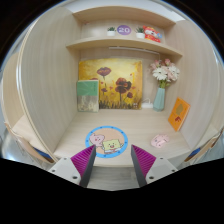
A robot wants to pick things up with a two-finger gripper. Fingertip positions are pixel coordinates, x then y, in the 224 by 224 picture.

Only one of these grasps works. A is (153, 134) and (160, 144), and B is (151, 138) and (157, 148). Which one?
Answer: B

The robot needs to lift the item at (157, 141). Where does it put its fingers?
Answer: [[153, 136], [161, 148]]

